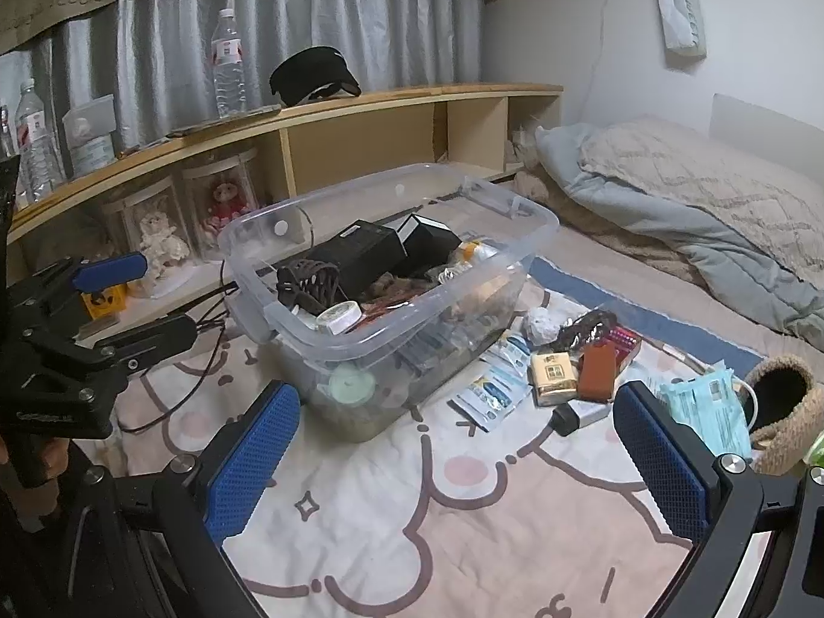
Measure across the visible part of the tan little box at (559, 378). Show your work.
True size ≈ 6.4 cm
Endpoints: (529, 380), (578, 378)
Size in the image = sqrt((578 - 529)^2 + (380 - 378)^2) = 49 px
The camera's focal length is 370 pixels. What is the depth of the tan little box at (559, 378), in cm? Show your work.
Distance from the camera = focal length * true size / size in the image = 370 * 6.4 / 49 = 48.3 cm
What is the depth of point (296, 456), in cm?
35.7
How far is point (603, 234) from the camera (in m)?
0.849
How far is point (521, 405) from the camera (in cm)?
45.1
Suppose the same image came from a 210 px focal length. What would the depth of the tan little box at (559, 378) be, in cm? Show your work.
Distance from the camera = focal length * true size / size in the image = 210 * 6.4 / 49 = 27.4 cm
